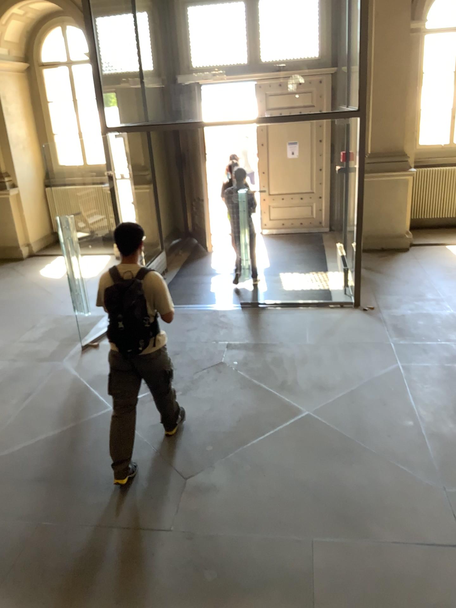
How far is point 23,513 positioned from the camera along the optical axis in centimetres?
347

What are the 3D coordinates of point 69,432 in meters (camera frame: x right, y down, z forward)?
(-1.34, 1.15, 4.32)

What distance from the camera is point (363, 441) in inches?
156

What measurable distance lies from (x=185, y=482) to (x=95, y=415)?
4.26 feet

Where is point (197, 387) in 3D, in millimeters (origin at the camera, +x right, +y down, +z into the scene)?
(-292, 879, 4980)

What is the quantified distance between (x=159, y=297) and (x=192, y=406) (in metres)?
1.53

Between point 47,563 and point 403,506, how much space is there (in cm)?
226

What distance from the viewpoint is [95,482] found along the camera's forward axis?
12.2 feet

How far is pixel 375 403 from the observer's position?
4.41m

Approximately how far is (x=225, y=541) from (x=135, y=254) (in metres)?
1.94

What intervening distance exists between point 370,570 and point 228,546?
838 mm

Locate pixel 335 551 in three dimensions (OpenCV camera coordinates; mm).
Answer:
(641, 1507, 3023)

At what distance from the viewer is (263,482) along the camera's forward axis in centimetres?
361

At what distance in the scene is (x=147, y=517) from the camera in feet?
11.0

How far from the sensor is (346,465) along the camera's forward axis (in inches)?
147

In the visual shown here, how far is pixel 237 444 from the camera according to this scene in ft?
13.3

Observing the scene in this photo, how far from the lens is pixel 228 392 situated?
4836 millimetres
